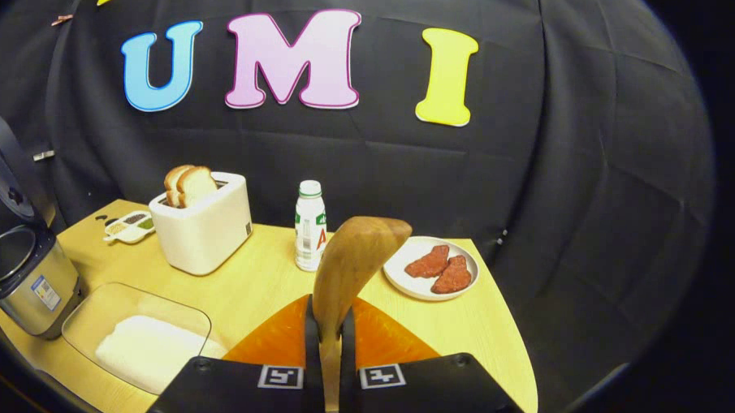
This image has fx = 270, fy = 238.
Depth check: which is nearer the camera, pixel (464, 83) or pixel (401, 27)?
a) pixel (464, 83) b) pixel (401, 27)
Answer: b
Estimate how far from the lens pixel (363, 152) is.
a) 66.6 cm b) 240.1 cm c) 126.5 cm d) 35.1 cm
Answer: a
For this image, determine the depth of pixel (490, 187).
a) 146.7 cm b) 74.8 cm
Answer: b
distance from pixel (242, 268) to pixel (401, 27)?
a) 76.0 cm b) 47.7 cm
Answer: a
